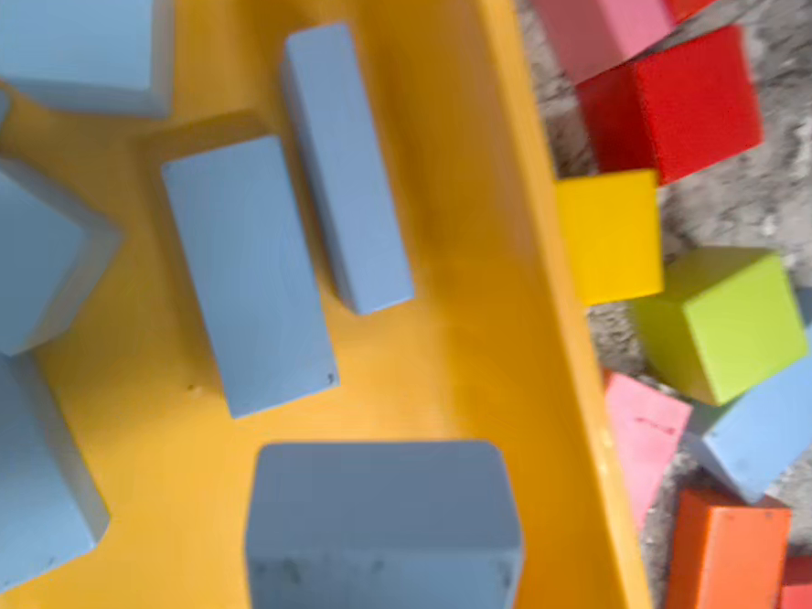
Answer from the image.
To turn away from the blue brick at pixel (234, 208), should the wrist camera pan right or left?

right

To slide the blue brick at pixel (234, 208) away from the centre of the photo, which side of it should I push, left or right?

right

